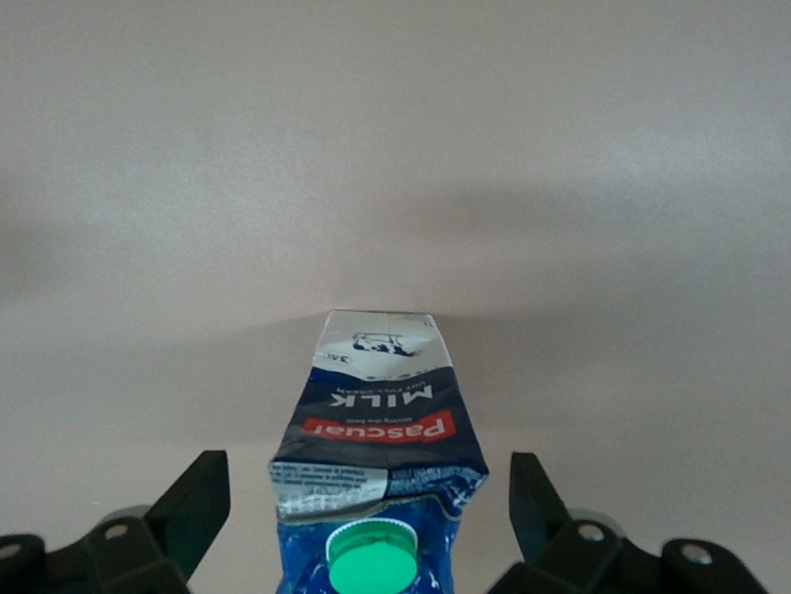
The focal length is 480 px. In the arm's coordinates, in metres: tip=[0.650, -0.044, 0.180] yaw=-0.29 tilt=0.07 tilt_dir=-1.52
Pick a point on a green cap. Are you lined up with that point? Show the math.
Green cap: at (376, 563)
Spot straight below the gripper: (369, 483)
Error right in the image ≈ 0.002 m
Error up in the image ≈ -0.020 m
Image right, in the arm's axes = (cos(yaw), sin(yaw)) = (cos(-0.29), sin(-0.29)) = (0.958, -0.286)
Image up, in the arm's axes = (-sin(yaw), cos(yaw)) = (0.286, 0.958)
Move = error right * image right + error up * image up = 0.002 * (0.958, -0.286) + (-0.020) * (0.286, 0.958) = (-0.004, -0.020) m
Target = tip + move = (0.650, -0.044) + (-0.004, -0.020) = (0.646, -0.064) m
Distance to move = sqrt((-0.004)^2 + (-0.020)^2) = 0.02040 m
Lined up (within 0.02 m)? 0.02040 >= 0.02, so no
